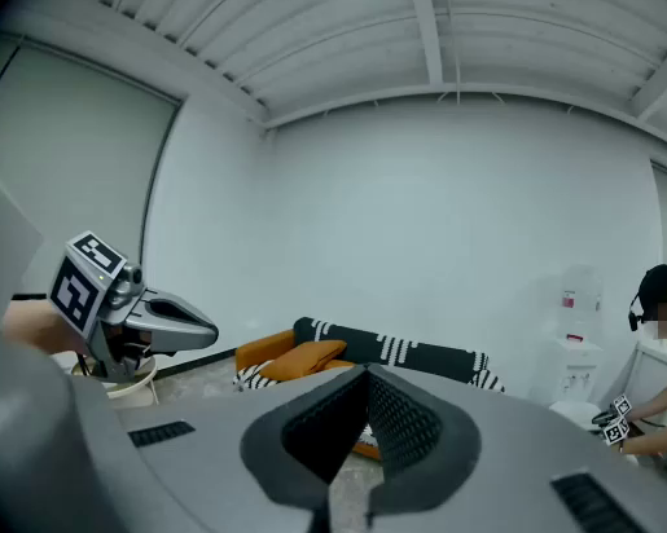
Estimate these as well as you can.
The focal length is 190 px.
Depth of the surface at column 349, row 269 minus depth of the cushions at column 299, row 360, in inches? 17.7
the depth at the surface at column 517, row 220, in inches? 36.5
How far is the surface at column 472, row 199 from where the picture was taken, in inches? 43.0
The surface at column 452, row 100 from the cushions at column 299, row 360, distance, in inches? 89.3
